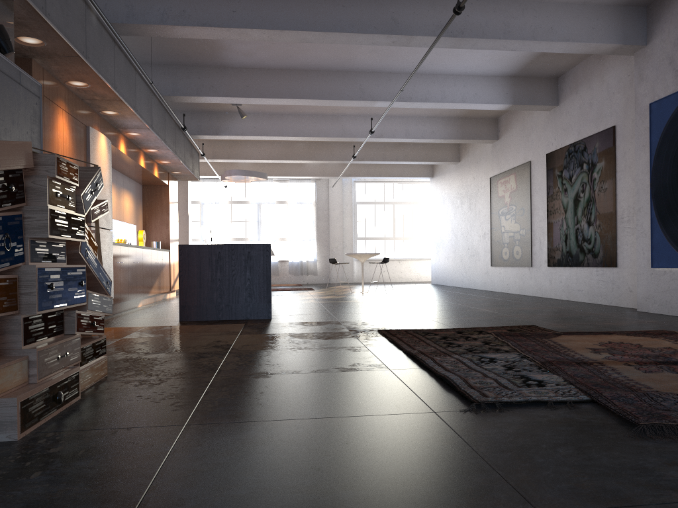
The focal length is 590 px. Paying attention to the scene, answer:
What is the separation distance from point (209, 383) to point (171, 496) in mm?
1707

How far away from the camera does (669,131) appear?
23.5 feet

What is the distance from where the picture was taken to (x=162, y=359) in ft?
14.2

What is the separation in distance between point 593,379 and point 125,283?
24.8ft

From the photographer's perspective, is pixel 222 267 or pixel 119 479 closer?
pixel 119 479

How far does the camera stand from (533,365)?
3760 mm

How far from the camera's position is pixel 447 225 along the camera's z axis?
17546 millimetres

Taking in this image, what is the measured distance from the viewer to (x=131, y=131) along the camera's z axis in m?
8.74

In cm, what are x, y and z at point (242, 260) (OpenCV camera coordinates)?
(-155, -8, 743)

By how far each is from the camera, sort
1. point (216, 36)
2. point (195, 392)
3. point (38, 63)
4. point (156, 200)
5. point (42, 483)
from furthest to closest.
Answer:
1. point (156, 200)
2. point (216, 36)
3. point (38, 63)
4. point (195, 392)
5. point (42, 483)

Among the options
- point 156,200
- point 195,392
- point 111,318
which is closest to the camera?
point 195,392

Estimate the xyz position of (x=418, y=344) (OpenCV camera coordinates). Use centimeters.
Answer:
(44, 63, 478)

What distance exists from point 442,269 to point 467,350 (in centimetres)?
1374

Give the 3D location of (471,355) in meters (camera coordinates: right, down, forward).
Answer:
(0.76, 0.63, 4.14)

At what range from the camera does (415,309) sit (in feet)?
28.6

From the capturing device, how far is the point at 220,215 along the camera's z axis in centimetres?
2079

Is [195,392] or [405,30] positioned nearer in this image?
[195,392]

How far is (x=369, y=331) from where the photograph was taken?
19.4ft

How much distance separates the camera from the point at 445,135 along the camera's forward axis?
13.2 m

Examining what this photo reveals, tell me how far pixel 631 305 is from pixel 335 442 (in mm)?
7298

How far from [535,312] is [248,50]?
18.8 feet

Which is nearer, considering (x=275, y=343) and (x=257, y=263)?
(x=275, y=343)

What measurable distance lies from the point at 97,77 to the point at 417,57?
501 centimetres
